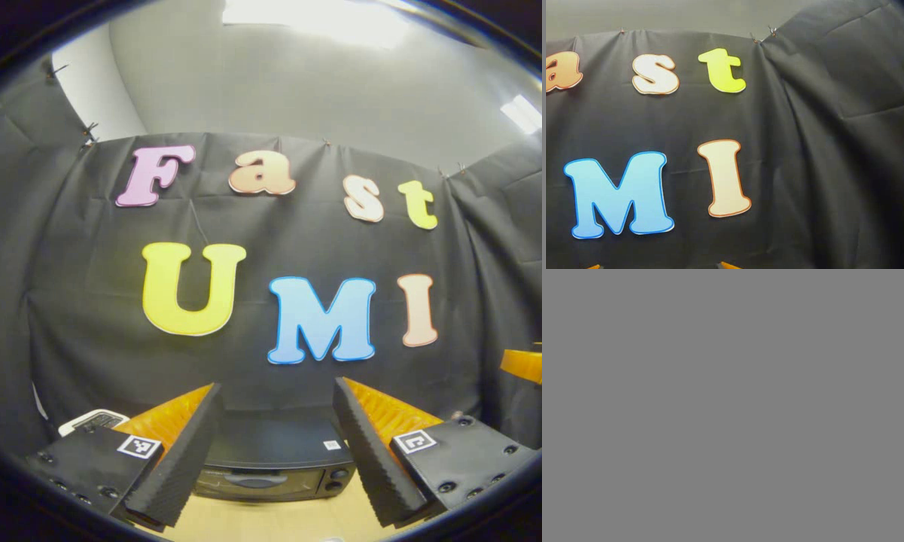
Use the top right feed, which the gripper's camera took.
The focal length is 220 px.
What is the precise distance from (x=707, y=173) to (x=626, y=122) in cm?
32.2

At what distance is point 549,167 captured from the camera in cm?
49.5

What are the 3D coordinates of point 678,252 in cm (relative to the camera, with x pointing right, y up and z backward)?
(-12.3, -40.4, -55.4)

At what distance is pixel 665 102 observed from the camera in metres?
0.72

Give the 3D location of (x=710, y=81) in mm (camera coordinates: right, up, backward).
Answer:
(-47, 239, -838)

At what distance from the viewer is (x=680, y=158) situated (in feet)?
2.18

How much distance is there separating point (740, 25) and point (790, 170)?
99.0cm

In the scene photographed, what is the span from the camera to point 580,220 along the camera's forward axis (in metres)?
0.48

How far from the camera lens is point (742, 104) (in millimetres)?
845

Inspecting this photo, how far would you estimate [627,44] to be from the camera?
795 millimetres

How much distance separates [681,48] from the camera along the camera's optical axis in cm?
87.9

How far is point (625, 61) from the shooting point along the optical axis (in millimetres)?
744

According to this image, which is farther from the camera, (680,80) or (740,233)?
(680,80)

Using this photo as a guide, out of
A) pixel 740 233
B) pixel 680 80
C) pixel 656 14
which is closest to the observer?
pixel 740 233

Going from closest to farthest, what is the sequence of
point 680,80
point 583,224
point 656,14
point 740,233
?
point 583,224
point 740,233
point 680,80
point 656,14

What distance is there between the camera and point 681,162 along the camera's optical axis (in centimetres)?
65.9

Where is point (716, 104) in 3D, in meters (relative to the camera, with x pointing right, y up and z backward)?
(-0.025, 0.126, -0.800)

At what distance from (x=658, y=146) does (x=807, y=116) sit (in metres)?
0.60

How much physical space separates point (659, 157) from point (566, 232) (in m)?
0.41

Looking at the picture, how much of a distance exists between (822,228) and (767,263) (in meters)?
0.25

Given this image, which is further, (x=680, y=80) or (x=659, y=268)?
(x=680, y=80)

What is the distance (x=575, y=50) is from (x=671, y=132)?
58.3 centimetres
